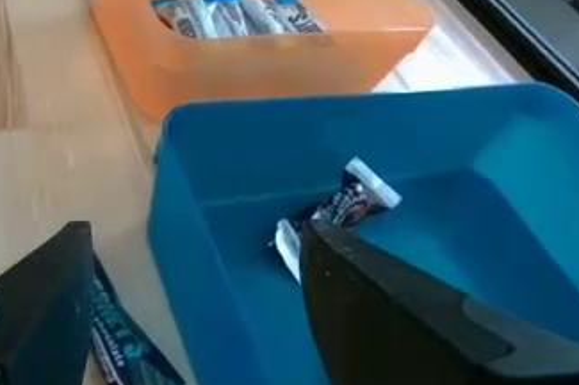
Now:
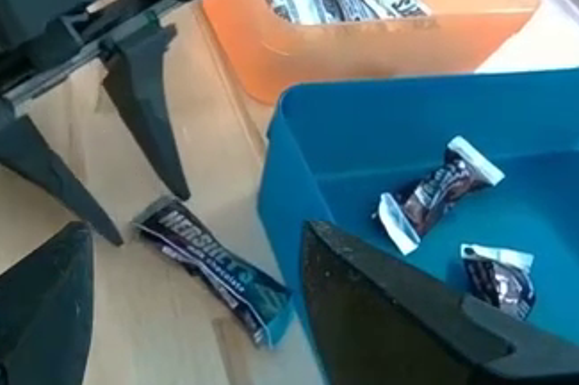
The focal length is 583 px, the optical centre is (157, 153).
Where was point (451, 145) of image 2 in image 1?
[349, 167]
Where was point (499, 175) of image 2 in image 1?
[396, 198]
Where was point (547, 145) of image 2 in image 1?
[441, 165]
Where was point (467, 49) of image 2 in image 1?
[363, 67]
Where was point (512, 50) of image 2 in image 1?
[406, 70]
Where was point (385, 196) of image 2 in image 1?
[282, 223]
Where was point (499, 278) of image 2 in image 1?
hidden
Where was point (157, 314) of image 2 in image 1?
hidden
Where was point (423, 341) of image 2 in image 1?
on the gripper
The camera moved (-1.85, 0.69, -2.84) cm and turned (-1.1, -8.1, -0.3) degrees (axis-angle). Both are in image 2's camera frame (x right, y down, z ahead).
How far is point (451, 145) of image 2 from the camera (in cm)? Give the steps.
In image 1: (349, 167)
Lens distortion: small
Without the rotation = (349, 167) rotated by (1.1, 8.1, 0.3) degrees = (445, 158)
Shift in y = 158 - 145 = 13 px
Pixels from centre = 158 - 153 = 5 px
Depth = (focal length * move down - pixels from centre * move ahead) / shift = (583 * 0.69 - 5 * (-2.84)) / 13 = (402.27 - (-14.2)) / 13 = 416.47 / 13 = 32.0 cm
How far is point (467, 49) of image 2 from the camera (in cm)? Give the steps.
In image 1: (363, 67)
Lens distortion: small
Without the rotation = (363, 67) rotated by (1.1, 8.1, 0.3) degrees = (463, 51)
Shift in x = 463 - 467 = -4 px, too small to triangulate
Depth by eye: about 35.4 cm
